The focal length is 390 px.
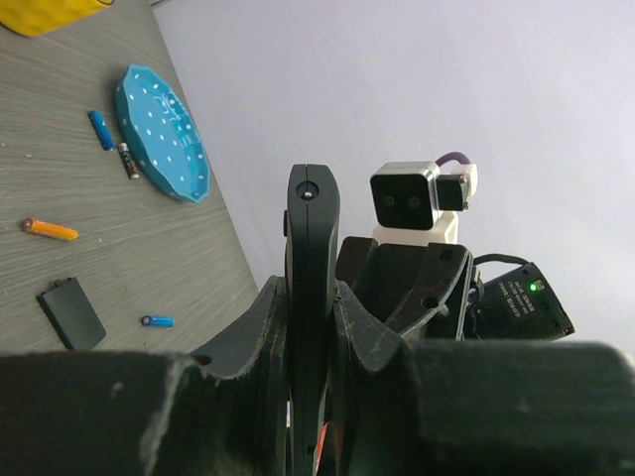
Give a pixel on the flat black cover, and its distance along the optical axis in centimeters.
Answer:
(71, 313), 29.9 centimeters

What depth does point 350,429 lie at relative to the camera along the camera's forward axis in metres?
0.062

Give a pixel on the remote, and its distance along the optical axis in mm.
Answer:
(311,228), 94 mm

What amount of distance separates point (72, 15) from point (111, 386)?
0.429 m

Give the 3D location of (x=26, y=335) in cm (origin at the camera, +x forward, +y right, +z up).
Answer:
(26.2, -19.8, -6.5)

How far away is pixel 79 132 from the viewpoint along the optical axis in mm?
387

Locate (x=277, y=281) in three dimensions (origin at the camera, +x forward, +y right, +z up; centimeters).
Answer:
(13.7, -1.4, -1.4)

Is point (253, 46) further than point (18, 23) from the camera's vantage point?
Yes

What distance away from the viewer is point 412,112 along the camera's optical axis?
2.362ft

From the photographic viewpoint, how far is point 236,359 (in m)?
0.072

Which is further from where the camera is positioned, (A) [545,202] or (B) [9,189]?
(A) [545,202]

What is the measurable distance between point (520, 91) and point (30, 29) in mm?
723

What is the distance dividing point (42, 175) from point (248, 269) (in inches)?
17.47

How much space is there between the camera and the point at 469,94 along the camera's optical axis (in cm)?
70.8

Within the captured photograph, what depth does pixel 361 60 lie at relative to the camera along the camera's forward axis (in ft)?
2.348

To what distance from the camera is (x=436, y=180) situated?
0.248 metres

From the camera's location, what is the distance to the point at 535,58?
2.267ft

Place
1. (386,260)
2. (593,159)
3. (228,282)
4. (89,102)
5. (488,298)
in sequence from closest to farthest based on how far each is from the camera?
(386,260) < (488,298) < (89,102) < (228,282) < (593,159)

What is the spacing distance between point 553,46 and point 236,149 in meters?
0.604
